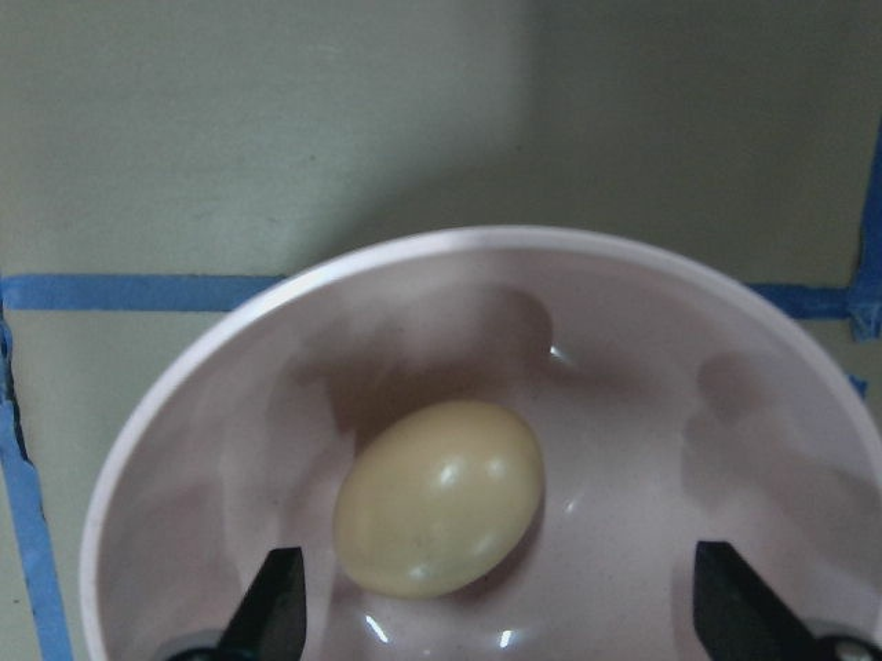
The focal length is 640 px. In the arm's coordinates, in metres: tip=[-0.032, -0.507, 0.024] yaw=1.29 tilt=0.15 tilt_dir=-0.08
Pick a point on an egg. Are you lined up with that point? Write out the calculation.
Egg: pixel (436, 501)
Spot straight below the gripper: (494, 561)
Offset right in the picture ≈ -0.015 m
Offset up in the picture ≈ 0.023 m
Picture right, in the arm's axes = (cos(yaw), sin(yaw)) = (cos(1.29), sin(1.29)) = (0.277, 0.961)
Picture up, in the arm's axes = (-sin(yaw), cos(yaw)) = (-0.961, 0.277)
Move = offset right * picture right + offset up * picture up = -0.015 * (0.277, 0.961) + 0.023 * (-0.961, 0.277) = (-0.026, -0.008) m
Target = tip + move = (-0.032, -0.507) + (-0.026, -0.008) = (-0.058, -0.515) m
Distance to move = sqrt((-0.026)^2 + (-0.008)^2) = 0.027 m
Lined up (within 0.02 m)? 0.027 >= 0.02, so no
